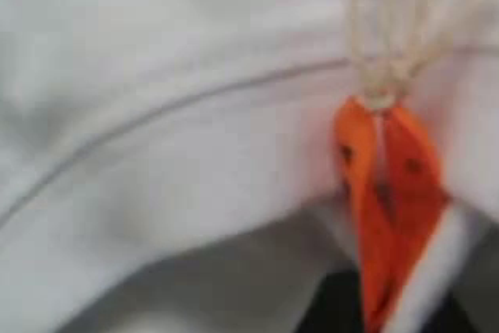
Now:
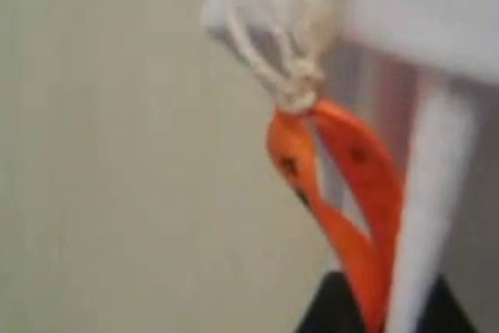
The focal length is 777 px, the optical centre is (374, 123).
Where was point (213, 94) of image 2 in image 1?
out of view
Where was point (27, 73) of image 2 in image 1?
out of view
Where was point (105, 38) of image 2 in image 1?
out of view
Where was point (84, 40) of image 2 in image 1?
out of view
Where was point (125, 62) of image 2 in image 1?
out of view
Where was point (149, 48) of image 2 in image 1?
out of view
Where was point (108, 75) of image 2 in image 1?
out of view
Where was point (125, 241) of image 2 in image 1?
out of view
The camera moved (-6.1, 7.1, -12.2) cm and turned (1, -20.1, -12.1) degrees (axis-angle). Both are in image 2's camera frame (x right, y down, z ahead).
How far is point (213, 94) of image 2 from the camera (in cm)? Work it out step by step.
In image 1: out of view, so can't triangulate
Estimated depth ~ 32.7 cm
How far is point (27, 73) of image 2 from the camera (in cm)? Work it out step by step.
In image 1: out of view, so can't triangulate
Estimated depth ~ 37.0 cm
